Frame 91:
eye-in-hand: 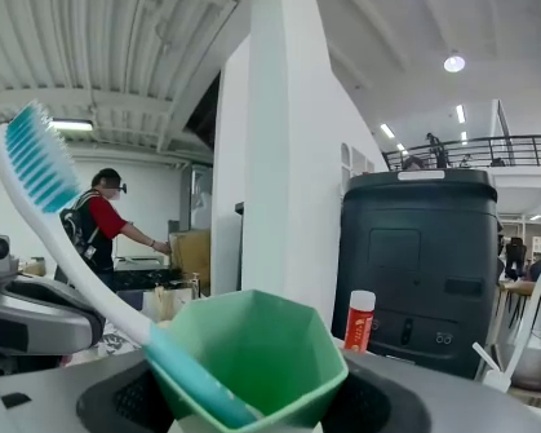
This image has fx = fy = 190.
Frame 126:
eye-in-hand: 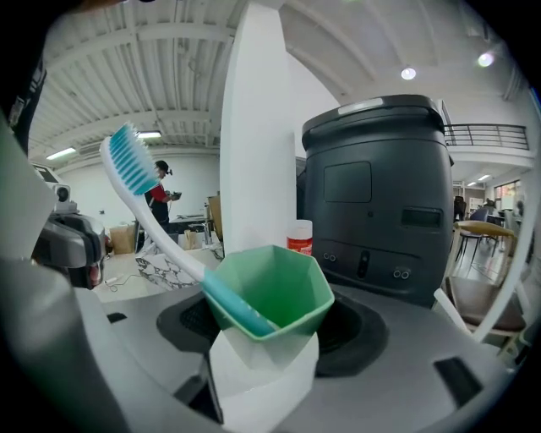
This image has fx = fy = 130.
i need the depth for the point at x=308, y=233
approximately 26.3 cm
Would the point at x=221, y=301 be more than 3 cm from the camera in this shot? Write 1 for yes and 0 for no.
1
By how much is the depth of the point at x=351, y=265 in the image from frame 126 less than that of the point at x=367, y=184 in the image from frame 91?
21.9 cm
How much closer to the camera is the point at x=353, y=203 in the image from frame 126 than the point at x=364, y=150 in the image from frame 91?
225.8 cm
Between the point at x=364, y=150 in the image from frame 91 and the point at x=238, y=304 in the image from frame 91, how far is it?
approximately 300.4 cm
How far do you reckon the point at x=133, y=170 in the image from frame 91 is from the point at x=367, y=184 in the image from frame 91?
approximately 369.4 cm
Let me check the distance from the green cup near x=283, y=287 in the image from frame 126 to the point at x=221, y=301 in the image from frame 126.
approximately 6.4 cm
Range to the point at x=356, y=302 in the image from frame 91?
approximately 41.2 cm
